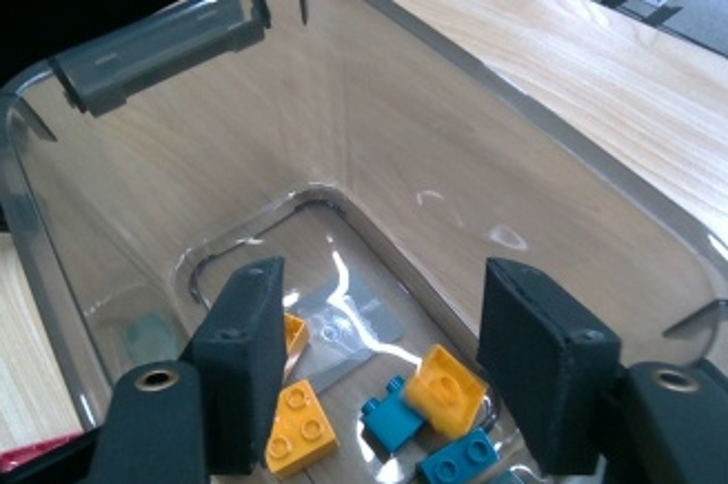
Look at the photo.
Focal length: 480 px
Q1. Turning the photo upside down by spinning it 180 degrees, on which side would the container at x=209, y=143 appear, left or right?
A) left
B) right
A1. B) right

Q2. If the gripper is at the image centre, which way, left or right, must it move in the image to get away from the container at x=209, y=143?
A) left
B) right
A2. B) right

